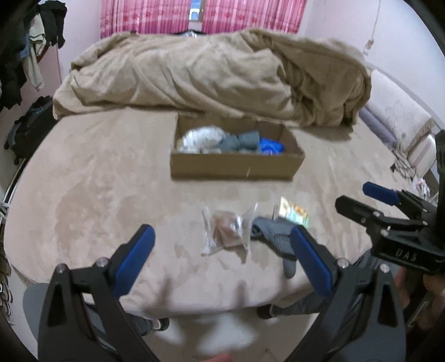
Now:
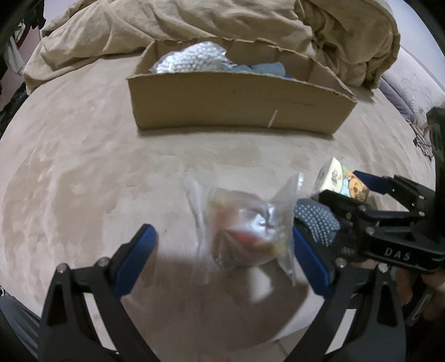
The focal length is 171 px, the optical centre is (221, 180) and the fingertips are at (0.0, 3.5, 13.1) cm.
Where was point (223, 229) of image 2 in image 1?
[218, 226]
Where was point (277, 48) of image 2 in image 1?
[256, 120]
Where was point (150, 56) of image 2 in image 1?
[177, 131]
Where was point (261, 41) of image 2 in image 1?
[246, 116]
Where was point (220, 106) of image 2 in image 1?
[219, 168]
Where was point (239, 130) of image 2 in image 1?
[229, 180]
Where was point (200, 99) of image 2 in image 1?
[208, 165]
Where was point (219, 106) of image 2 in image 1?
[218, 168]
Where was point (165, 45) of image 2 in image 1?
[184, 119]
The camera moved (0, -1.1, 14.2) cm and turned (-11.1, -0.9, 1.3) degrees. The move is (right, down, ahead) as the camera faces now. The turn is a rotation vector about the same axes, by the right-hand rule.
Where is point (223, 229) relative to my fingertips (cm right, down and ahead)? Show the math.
Match in image 1: (218, 226)
Lens distortion: small
Without the rotation = (218, 226) rotated by (11.1, 0.9, -1.3) degrees = (221, 192)
Shift in y = 192 - 229 = -37 px
Pixels from centre = 192 - 180 = 12 px
Depth = (focal length * move down - pixels from centre * move ahead) / shift = (171 * (-1.1) - 12 * 14.2) / (-37) = (-188.1 - 170.4) / (-37) = -358.5 / (-37) = 9.7 cm
Right of the camera = (x - centre x) * depth / focal length = (223 - 221) * 9.7 / 171 = 0.1 cm
Down from the camera = (y - centre y) * depth / focal length = (229 - 180) * 9.7 / 171 = 2.8 cm
From the fingertips = (right, down, depth) - fingertips = (0.1, 2.8, 9.7) - (0.0, 3.5, 13.1) = (0.1, -0.7, -3.4) cm
Between the fingers? maybe
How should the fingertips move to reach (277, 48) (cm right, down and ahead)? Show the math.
Match in image 1: (256, 120)
Lens distortion: too large to triangulate
Estimated depth: about 18.8 cm
Right of the camera: about 8.4 cm
Down from the camera: about -19.6 cm
From the fingertips = (right, down, depth) - fingertips = (8.4, -19.6, 18.8) - (0.0, 3.5, 13.1) = (8.4, -23.1, 5.7) cm
Between the fingers? no
